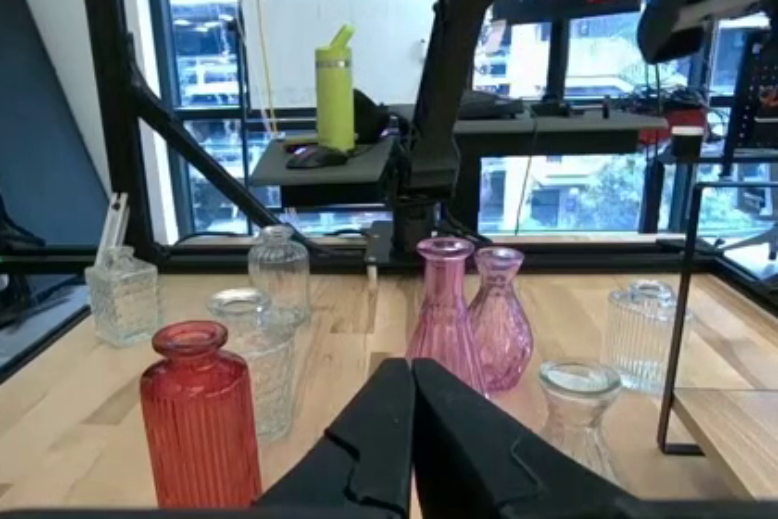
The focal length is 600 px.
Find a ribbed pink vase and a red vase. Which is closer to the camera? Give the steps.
Ribbed pink vase: at (502, 332), depth ≈ 46.9 cm
Red vase: at (193, 386), depth ≈ 27.4 cm
Depths: 27.4 < 46.9
Closer to the camera: red vase
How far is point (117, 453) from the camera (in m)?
0.42
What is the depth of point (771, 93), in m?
2.23
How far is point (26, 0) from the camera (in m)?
3.13
